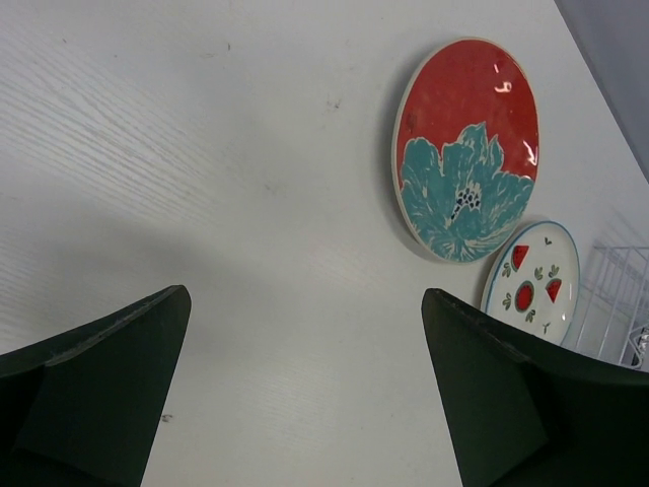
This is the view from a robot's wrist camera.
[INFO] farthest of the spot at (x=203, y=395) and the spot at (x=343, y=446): the spot at (x=343, y=446)
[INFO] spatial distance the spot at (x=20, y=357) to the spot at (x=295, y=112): 26.1 cm
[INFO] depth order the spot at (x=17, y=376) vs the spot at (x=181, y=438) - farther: the spot at (x=181, y=438)
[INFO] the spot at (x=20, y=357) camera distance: 8.0 cm
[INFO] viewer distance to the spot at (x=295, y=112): 30.4 cm
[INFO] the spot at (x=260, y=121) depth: 29.0 cm
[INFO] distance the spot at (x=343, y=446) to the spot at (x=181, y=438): 16.3 cm
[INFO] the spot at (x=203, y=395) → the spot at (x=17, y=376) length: 25.2 cm
